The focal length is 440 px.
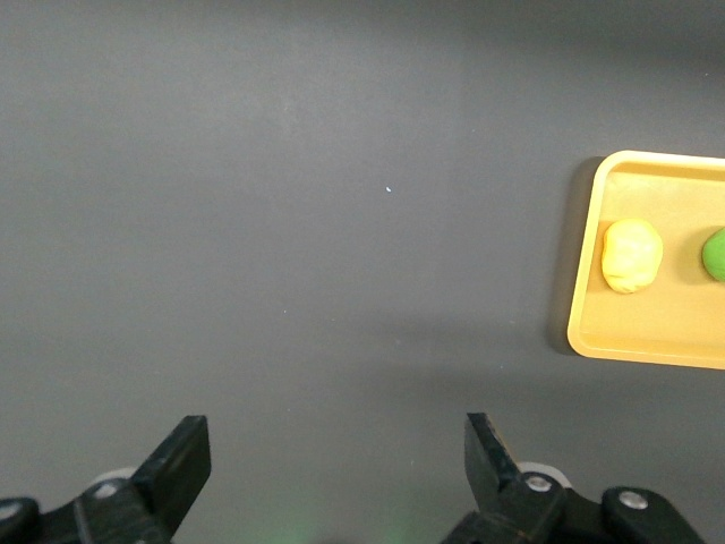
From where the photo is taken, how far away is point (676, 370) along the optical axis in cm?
60.5

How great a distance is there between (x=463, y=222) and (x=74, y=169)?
0.520 m

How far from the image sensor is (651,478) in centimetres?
63.6

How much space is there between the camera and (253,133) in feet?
1.842

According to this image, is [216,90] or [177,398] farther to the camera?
[177,398]

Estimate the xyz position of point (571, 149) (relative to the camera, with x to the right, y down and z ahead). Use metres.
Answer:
(0.261, -0.162, 0.554)

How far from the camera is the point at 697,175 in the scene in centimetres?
54.3

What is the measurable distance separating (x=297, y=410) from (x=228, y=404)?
10.1cm

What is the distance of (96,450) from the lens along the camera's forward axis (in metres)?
0.654

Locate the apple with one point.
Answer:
[714, 253]

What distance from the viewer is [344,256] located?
58.8 centimetres

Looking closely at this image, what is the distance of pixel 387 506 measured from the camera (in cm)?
65.7

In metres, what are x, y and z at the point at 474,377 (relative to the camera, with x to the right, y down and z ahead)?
(0.152, 0.142, 0.615)

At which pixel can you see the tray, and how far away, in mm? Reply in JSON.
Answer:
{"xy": [589, 330], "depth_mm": 594}

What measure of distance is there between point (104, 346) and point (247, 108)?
1.279 feet

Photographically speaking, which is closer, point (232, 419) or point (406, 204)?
point (406, 204)

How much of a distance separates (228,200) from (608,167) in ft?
1.574

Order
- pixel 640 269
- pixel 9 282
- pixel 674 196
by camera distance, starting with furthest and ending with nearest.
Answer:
pixel 9 282
pixel 674 196
pixel 640 269

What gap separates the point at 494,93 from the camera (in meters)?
0.545

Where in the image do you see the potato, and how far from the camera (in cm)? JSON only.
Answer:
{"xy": [631, 255], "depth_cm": 52.1}
